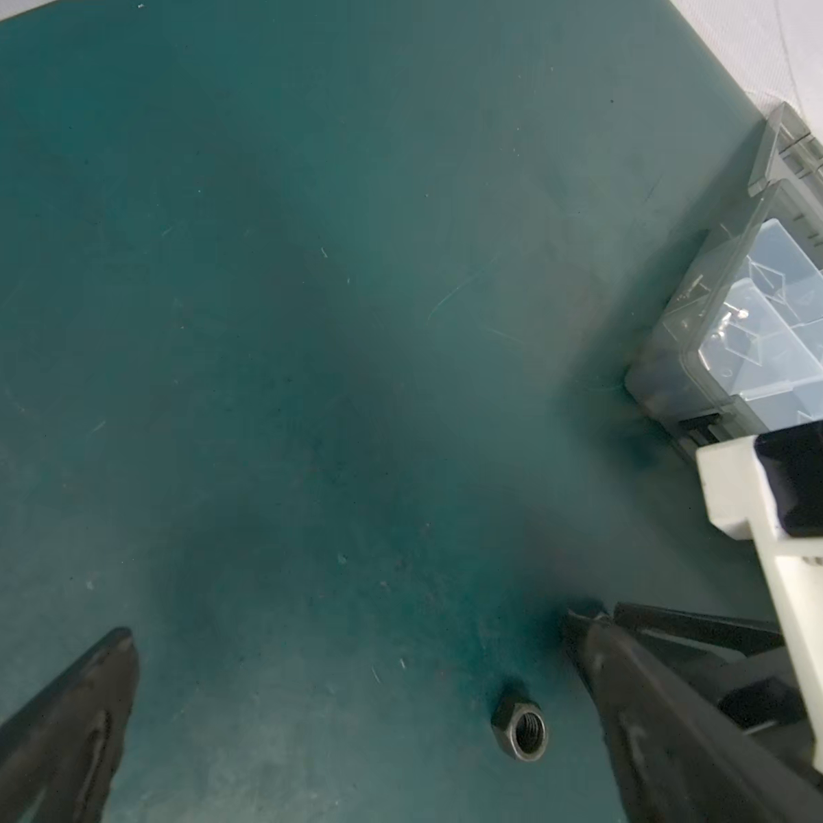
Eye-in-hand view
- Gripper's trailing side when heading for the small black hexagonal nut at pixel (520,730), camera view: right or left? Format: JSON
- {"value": "left"}
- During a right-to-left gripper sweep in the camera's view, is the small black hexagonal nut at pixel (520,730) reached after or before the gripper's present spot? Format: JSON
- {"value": "before"}
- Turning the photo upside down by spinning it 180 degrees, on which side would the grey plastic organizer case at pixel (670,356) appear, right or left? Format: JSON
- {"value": "left"}
